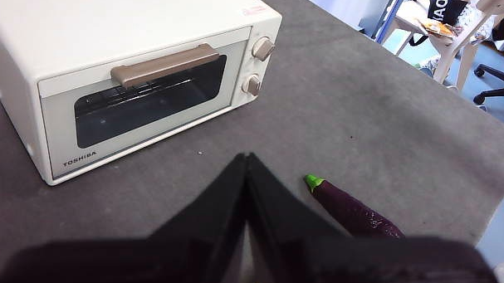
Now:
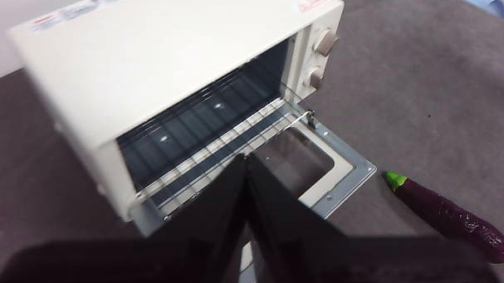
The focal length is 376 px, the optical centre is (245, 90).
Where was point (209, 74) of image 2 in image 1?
[154, 43]
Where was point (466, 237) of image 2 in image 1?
[369, 232]
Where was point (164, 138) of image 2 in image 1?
[104, 121]
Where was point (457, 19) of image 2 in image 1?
[385, 67]
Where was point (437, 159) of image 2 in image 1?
[353, 172]
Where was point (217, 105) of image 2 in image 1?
[161, 101]
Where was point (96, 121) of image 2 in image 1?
[42, 60]
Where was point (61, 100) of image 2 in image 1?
[11, 40]
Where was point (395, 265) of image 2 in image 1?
on the gripper
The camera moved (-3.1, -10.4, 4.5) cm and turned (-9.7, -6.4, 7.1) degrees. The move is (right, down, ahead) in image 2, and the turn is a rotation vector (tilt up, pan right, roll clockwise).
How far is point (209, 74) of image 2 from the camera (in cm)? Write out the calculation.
Same point in image 1: (154, 43)
Lens distortion: small
Corrected for the turn = (154, 43) rotated by (9.7, 6.4, -7.1) degrees = (186, -12)
Shift in y = -12 - 74 = -86 px
Pixels from centre = -12 - 90 = -102 px
Depth = (focal length · move down - pixels from centre · move ahead) / shift = (376 · (-10.4) - (-102) · 4.5) / (-86) = (-3910.4 - (-459)) / (-86) = -3451.4 / (-86) = 40.1 cm
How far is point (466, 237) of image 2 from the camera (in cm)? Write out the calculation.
Same point in image 1: (369, 232)
Lens distortion: small
Corrected for the turn = (369, 232) rotated by (9.7, 6.4, -7.1) degrees = (424, 149)
Shift in y = 149 - 237 = -88 px
Pixels from centre = 149 - 90 = 59 px
Depth = (focal length · move down - pixels from centre · move ahead) / shift = (376 · (-10.4) - 59 · 4.5) / (-88) = (-3910.4 - 265.5) / (-88) = -4175.9 / (-88) = 47.5 cm
